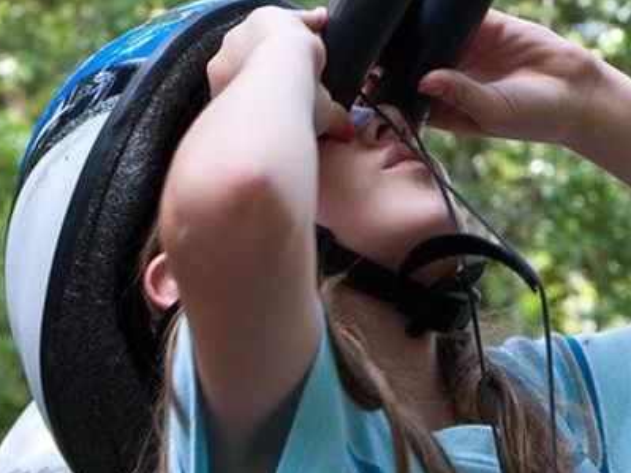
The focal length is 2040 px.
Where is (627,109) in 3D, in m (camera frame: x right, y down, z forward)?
(0.30, -0.12, 1.93)

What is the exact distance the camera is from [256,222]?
1.47 m

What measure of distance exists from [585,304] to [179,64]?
7171 mm

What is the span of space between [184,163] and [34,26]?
8.52 metres

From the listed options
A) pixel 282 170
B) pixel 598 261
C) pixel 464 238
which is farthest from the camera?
pixel 598 261

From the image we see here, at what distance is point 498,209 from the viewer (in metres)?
8.40

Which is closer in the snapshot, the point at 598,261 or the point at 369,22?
the point at 369,22

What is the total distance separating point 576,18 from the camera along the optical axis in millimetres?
8650

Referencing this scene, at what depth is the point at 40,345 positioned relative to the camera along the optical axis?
74.8 inches

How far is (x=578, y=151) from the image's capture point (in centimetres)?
200

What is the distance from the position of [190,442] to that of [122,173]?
0.37m

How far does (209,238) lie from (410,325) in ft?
1.23

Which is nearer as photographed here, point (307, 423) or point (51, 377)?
point (307, 423)

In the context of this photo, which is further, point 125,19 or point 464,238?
point 125,19

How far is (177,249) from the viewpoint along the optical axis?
4.91 ft

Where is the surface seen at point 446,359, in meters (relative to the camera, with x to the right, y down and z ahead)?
(0.12, 0.12, 1.91)

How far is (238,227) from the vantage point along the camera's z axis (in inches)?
57.9

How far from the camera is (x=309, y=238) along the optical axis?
59.3 inches

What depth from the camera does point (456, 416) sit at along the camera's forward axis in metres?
1.83

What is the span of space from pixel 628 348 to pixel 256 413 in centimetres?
50

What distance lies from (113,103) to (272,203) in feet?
1.63

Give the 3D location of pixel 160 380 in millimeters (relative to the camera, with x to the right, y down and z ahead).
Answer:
(-141, 131, 1873)

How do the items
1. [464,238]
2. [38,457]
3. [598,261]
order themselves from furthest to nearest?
[598,261] > [38,457] > [464,238]
